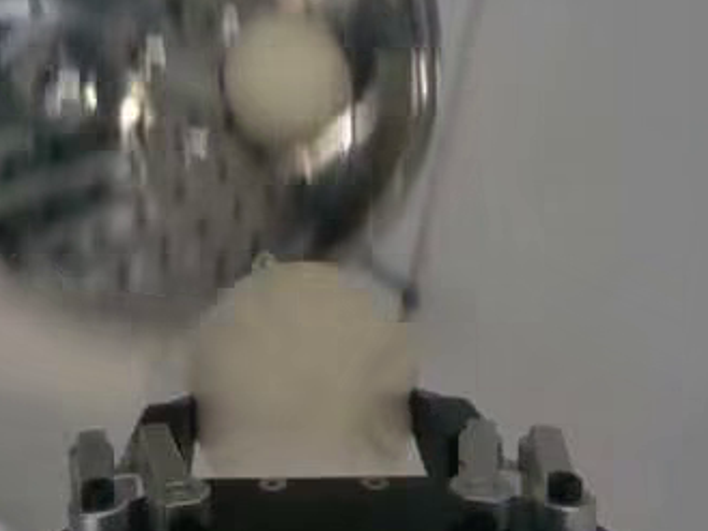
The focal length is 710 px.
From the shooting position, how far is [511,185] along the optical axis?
62.9 centimetres

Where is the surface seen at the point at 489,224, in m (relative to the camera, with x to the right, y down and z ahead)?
(0.113, -0.035, 0.621)

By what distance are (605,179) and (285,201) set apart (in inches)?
12.73

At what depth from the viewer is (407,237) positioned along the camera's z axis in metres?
0.64

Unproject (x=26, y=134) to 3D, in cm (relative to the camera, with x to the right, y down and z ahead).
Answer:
(-15.9, -6.4, 32.7)

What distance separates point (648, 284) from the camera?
1.985 ft

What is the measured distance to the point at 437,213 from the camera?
2.093 ft

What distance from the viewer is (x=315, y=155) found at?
15.67 inches

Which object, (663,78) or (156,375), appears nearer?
(156,375)

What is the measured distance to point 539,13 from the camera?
0.66 meters

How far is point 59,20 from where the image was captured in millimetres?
338

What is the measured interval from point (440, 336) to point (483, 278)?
61mm

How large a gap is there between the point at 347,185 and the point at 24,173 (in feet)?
0.54

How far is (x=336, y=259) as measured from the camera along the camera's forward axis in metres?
0.34

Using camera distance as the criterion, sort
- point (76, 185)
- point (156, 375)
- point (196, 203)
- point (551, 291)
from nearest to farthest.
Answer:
point (156, 375) → point (76, 185) → point (196, 203) → point (551, 291)

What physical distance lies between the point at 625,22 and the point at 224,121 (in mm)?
396

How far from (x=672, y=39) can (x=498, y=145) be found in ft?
0.55

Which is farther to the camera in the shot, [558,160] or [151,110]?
[558,160]

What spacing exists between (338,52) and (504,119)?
0.29m

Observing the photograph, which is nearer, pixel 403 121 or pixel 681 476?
pixel 403 121

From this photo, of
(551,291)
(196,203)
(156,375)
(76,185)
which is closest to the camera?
(156,375)

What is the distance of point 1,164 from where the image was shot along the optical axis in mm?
319

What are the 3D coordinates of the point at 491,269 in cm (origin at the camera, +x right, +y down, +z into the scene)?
(11.3, 0.3, 61.2)
